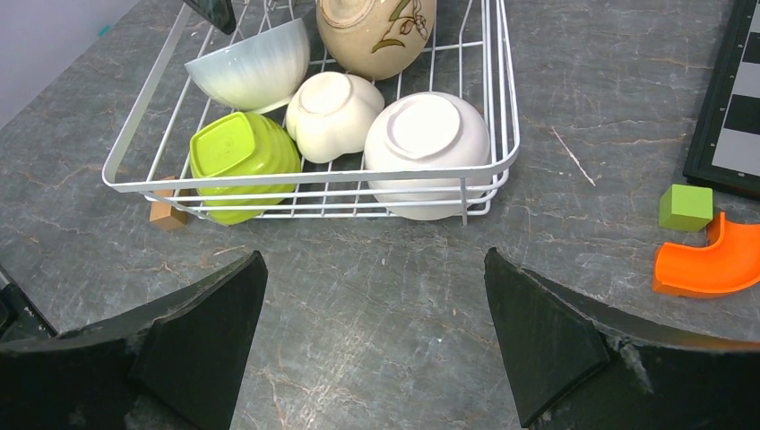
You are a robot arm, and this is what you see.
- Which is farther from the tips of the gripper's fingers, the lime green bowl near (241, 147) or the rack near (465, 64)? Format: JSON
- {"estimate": "rack"}
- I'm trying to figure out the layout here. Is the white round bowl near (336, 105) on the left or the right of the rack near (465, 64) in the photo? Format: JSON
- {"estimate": "left"}
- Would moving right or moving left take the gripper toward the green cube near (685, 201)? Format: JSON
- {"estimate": "right"}
